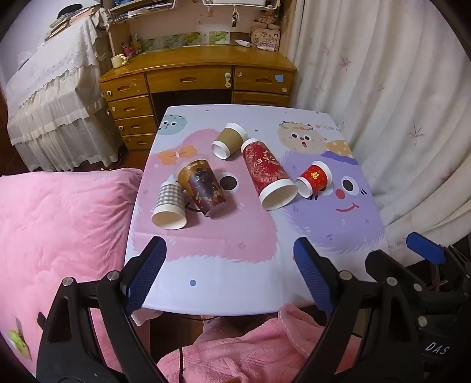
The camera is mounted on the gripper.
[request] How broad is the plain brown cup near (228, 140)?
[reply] Roughly 6.7 cm.
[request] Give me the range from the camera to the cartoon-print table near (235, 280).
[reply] Close to 33.0 cm.
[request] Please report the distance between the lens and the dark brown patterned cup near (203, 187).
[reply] Somewhere near 36.9 cm.
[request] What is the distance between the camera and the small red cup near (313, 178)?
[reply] Its depth is about 40.2 cm.
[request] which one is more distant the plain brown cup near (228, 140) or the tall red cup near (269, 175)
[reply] The plain brown cup, by depth.
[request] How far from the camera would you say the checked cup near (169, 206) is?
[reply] Somewhere near 34.5 cm.
